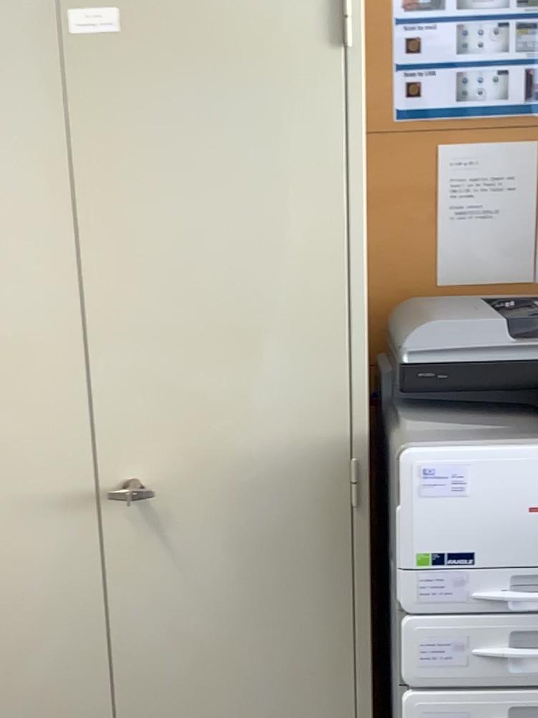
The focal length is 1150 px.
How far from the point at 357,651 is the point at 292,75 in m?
1.20

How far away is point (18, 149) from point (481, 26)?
40.3 inches

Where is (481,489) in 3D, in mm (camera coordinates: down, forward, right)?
(223, 1935, 363)

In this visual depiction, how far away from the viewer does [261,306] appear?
2.02 m

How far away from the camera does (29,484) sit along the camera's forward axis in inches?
82.2

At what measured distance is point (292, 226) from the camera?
200 cm

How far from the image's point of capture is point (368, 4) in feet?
7.93

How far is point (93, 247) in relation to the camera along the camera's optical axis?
200cm

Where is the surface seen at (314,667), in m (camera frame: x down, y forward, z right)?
(0.58, 2.14, 0.09)

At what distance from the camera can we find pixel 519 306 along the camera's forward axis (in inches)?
89.0

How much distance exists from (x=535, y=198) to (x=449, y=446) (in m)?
0.80

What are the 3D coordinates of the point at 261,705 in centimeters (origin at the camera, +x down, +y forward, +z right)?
(66, 216, -2)

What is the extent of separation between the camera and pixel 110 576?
211 centimetres

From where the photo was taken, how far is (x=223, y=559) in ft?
6.92

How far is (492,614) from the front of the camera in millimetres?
1985
